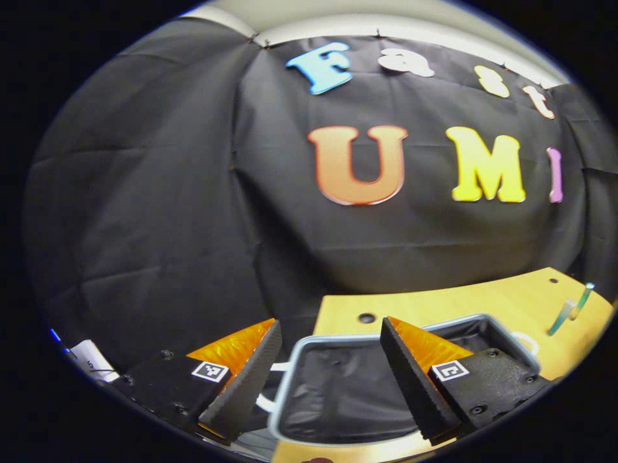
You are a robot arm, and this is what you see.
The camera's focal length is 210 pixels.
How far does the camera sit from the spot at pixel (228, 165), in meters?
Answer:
0.584 m
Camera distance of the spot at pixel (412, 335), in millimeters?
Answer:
95 mm
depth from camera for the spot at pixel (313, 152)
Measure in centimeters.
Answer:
59.3 cm
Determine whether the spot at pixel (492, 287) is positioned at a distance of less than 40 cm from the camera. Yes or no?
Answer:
No
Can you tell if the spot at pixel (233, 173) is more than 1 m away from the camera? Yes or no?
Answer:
No
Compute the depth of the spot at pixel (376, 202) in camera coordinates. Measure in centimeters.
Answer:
57.4 cm
